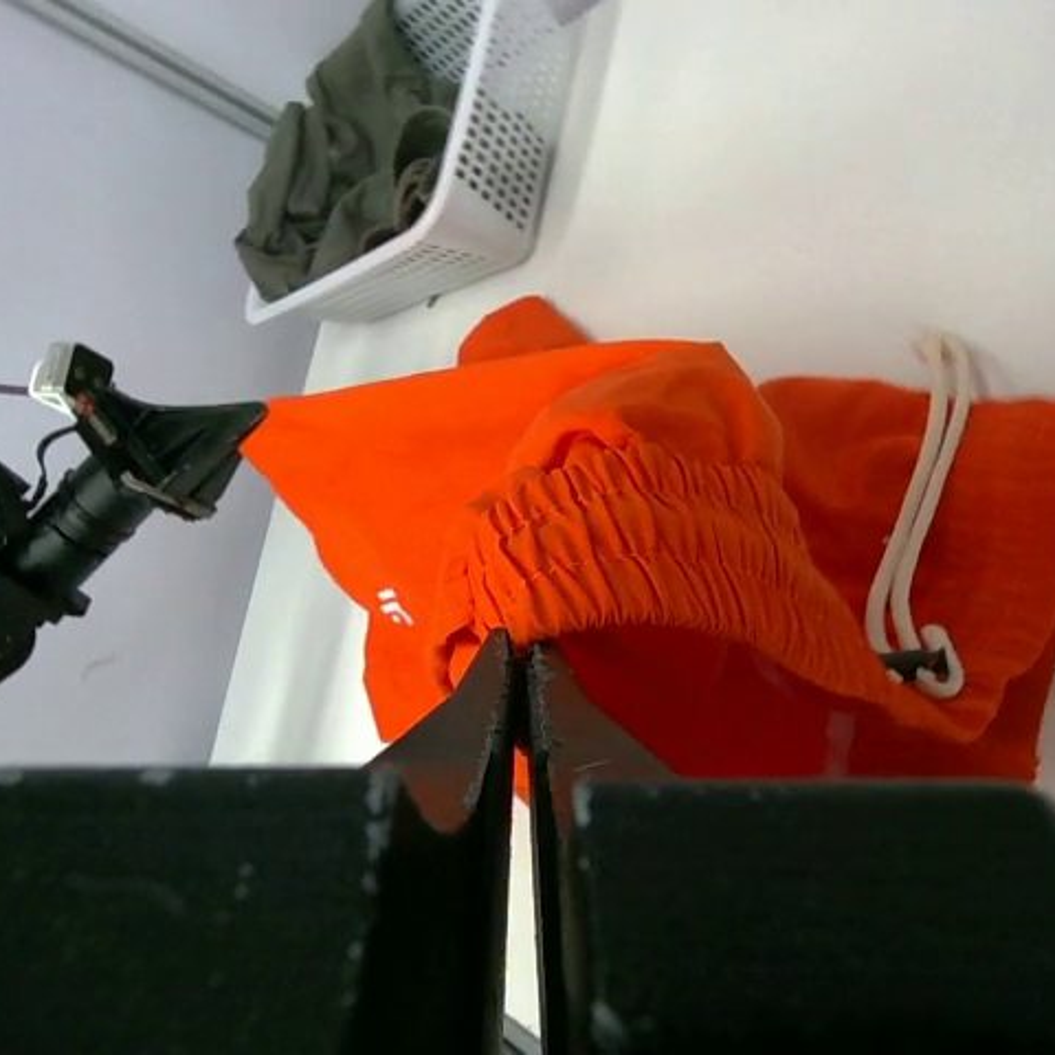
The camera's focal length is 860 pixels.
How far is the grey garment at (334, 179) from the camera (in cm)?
76.4
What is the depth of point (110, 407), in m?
0.595
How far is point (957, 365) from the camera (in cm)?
35.3
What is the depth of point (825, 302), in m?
0.421
